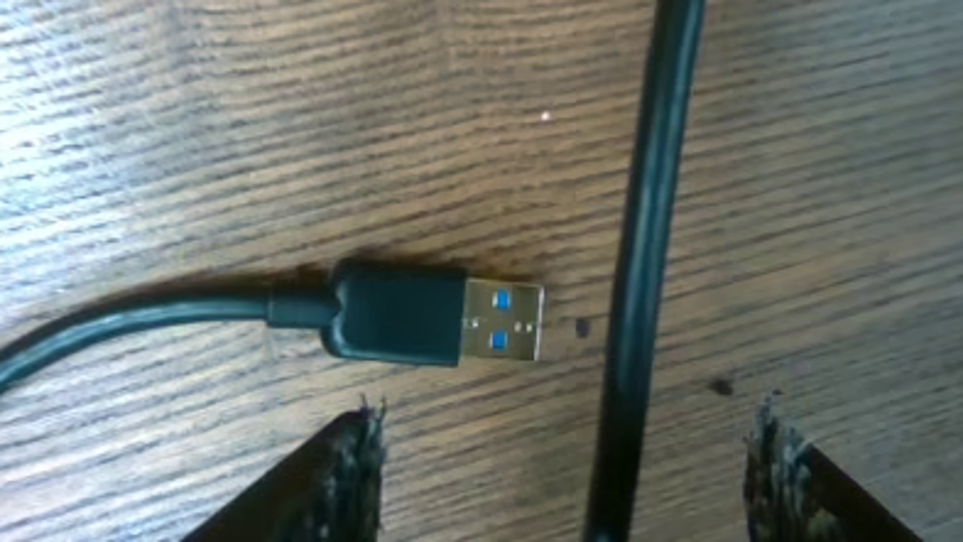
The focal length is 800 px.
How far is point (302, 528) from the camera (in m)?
0.069
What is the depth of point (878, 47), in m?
0.135
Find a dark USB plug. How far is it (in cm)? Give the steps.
Position in the image: (425, 317)
Opposite edges: (341, 307), (539, 325)
Size in the image = sqrt((539 - 341)^2 + (325 - 307)^2) = 199 px
True size: about 3.1 cm
Distance from the camera = focal length * true size / size in the image = 800 * 3.1 / 199 = 12.5 cm
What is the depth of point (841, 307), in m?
0.142
